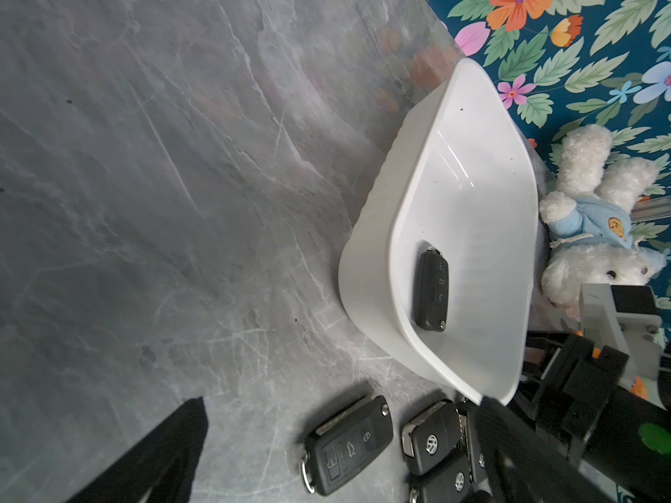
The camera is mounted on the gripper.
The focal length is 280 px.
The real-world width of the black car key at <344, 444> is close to 36 mm.
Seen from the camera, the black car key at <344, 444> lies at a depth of 170 mm.
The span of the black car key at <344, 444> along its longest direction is 65 mm.
